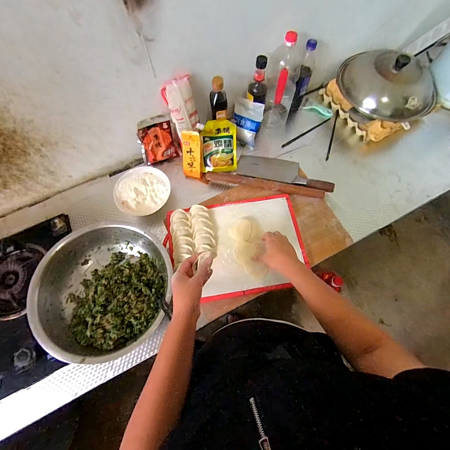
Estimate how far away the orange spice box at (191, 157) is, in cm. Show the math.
Edges: (190, 131), (193, 178)
Physical size ≈ 15.4 cm
Size in the image = √((193 − 190)² + (178 − 131)²) = 47 px
Focal length ≈ 230 px
Depth = focal length × physical size / size in the image = 230 × 15.4 / 47 = 75.4 cm
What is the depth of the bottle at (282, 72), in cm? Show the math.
Edges: (292, 30), (270, 127)
Physical size ≈ 32.9 cm
Size in the image = √((292 − 270)² + (127 − 30)²) = 99 px
Depth = focal length × physical size / size in the image = 230 × 32.9 / 99 = 76.4 cm
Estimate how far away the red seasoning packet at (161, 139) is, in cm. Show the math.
Edges: (150, 117), (164, 162)
Physical size ≈ 15.6 cm
Size in the image = √((164 − 150)² + (162 − 117)²) = 47 px
Depth = focal length × physical size / size in the image = 230 × 15.6 / 47 = 76.3 cm
